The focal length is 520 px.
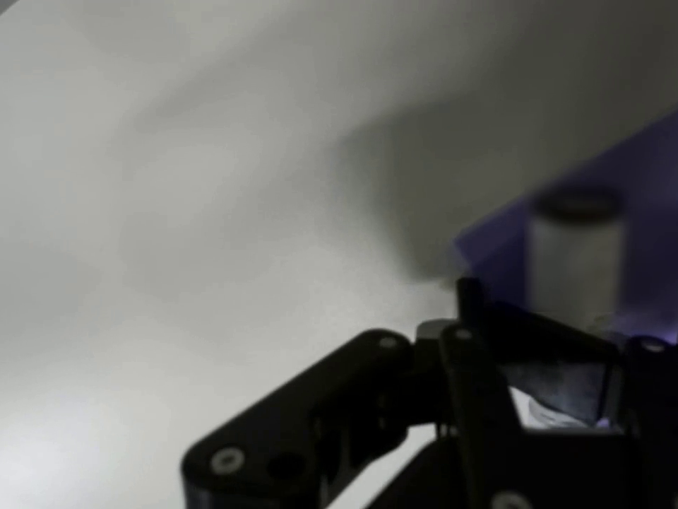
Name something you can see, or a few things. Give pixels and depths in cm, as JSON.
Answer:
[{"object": "white-labelled bottle", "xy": [577, 268], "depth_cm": 14.5}]

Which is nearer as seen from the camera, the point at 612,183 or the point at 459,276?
the point at 612,183

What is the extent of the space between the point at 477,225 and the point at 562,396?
0.073 metres

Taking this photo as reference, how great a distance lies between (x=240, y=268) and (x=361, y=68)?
0.256ft

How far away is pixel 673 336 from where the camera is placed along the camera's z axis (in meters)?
0.157

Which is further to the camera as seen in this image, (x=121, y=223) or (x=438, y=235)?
(x=121, y=223)

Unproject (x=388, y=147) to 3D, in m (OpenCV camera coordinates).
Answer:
(0.015, -0.033, 0.158)

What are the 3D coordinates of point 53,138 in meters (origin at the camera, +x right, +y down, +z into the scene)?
(-0.093, -0.038, 0.179)

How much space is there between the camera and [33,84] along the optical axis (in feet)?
0.570

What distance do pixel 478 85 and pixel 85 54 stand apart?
0.120 meters

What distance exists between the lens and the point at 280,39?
0.504ft

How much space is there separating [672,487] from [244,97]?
144 millimetres

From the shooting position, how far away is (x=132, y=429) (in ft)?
0.713

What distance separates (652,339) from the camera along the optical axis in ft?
0.379

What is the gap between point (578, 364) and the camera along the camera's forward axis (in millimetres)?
112

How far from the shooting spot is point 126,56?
16.5 cm

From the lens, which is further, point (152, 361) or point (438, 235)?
point (152, 361)

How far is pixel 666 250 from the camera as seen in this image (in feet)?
0.494
